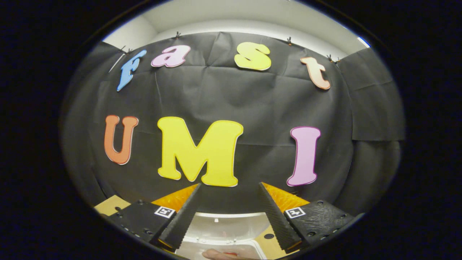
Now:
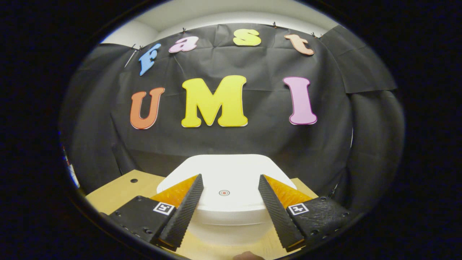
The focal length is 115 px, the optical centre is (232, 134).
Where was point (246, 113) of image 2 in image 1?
[237, 174]
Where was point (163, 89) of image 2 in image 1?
[136, 121]
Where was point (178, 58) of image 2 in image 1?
[159, 77]
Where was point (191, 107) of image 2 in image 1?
[168, 156]
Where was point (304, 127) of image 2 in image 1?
[299, 187]
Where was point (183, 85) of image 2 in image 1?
[158, 124]
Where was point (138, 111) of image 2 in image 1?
[111, 140]
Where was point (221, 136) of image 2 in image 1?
[206, 193]
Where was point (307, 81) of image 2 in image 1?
[318, 133]
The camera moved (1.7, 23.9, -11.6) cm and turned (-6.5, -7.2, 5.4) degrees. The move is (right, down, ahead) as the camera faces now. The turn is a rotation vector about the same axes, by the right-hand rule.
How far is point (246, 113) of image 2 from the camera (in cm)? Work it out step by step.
Same point in image 1: (237, 174)
Lens distortion: too large to triangulate
Estimated depth ≈ 55.9 cm
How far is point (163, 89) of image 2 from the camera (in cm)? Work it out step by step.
Same point in image 1: (136, 121)
Lens distortion: too large to triangulate
Estimated depth ≈ 57.4 cm
